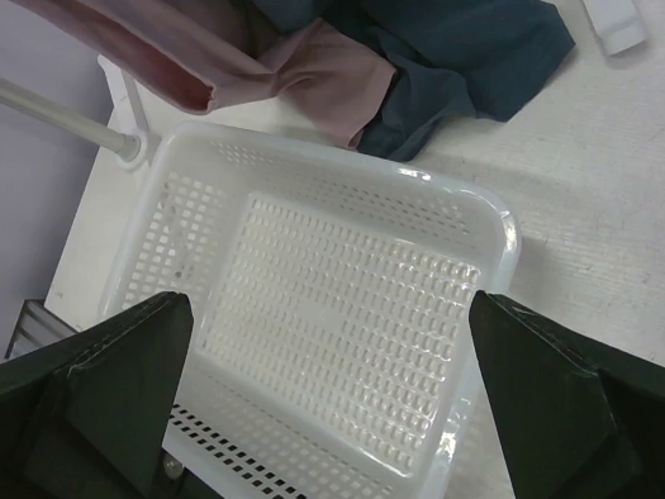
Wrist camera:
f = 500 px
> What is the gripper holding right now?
The gripper does not appear to be holding anything, as its fingers are apart with nothing gripped between them.
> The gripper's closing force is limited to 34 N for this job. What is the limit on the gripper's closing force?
The closing force is limited to 34 N.
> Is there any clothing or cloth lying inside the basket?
No, the basket is empty.
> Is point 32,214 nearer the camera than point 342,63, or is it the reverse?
In the comparison between point 32,214 and point 342,63, the closer to the camera is point 342,63.
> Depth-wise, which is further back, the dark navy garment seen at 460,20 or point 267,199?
Between the dark navy garment seen at 460,20 and point 267,199, the greater distance from the camera belongs to point 267,199.
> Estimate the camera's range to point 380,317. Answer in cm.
The distance from the camera to point 380,317 is 43.8 cm.
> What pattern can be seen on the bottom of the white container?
The bottom has rows of small, evenly spaced holes or dimples in a grid.
